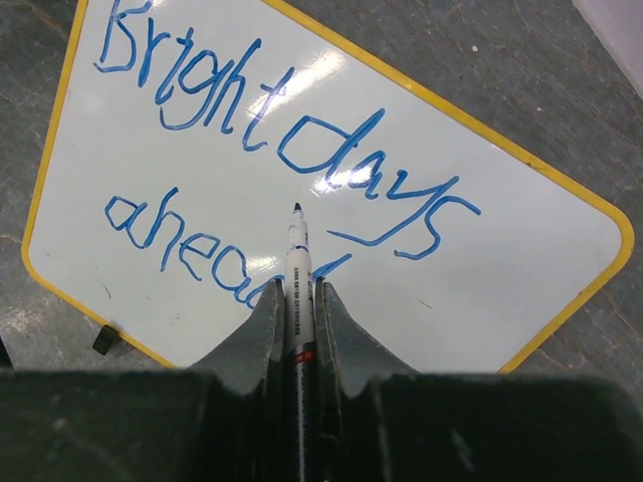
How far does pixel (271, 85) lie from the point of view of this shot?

249 millimeters

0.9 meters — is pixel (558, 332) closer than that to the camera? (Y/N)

Y

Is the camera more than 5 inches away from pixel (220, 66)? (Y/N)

Y

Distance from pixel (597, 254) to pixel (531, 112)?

294 millimeters

